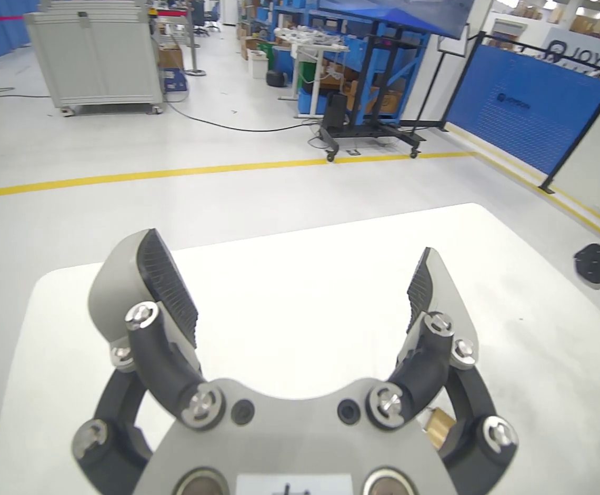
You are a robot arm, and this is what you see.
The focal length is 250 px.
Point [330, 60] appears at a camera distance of 2.90 metres.
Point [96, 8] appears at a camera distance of 1.80 metres.
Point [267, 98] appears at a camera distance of 3.30 metres.
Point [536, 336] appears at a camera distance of 0.42 metres.
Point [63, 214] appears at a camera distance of 1.35 metres.
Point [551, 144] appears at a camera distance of 2.30 metres.
